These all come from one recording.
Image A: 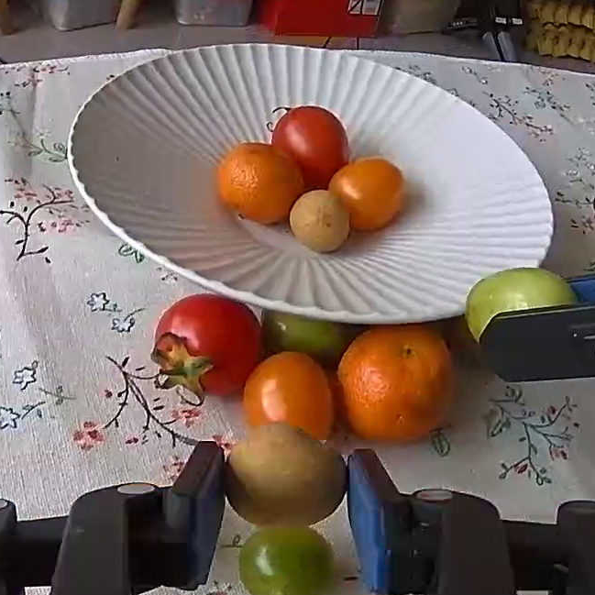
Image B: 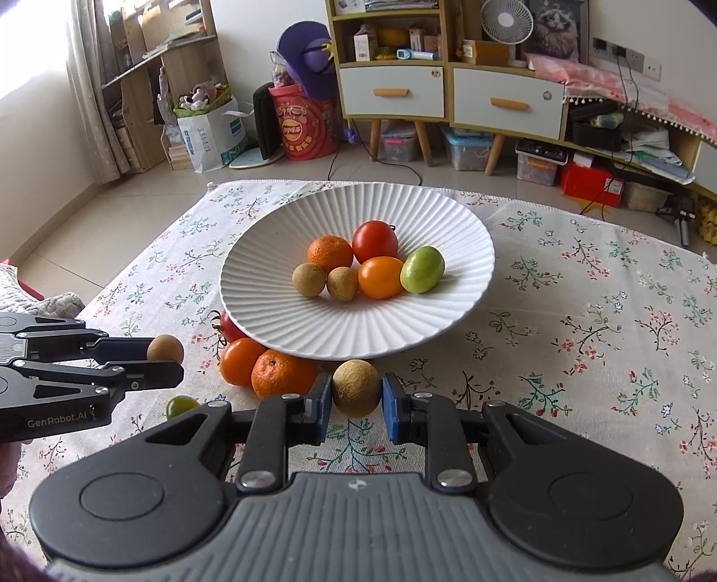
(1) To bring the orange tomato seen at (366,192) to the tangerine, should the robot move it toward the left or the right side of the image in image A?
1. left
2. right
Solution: 1
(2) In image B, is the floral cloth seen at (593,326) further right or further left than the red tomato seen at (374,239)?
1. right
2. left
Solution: 1
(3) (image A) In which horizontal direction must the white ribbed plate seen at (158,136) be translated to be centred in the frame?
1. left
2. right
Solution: 2
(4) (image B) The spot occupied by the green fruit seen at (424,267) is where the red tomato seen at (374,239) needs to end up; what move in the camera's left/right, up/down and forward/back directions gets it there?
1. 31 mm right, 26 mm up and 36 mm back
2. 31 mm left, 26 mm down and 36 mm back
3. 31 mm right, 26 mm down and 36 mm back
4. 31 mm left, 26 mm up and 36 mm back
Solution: 3
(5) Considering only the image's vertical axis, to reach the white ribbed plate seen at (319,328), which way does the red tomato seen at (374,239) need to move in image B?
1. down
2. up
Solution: 1
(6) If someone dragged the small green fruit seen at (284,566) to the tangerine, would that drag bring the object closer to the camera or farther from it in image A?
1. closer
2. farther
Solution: 2
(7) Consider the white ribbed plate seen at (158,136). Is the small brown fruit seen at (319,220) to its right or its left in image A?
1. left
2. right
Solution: 2
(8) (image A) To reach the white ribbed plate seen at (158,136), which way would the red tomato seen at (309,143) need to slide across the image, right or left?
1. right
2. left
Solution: 2
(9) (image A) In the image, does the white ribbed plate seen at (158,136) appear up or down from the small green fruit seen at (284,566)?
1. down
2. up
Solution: 2
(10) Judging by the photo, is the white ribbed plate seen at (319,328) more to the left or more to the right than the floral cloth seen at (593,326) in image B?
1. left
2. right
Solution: 1
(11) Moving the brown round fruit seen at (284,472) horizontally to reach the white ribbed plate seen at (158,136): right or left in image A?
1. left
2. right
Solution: 1
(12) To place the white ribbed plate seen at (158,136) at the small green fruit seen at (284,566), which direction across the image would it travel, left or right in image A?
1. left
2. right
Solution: 2
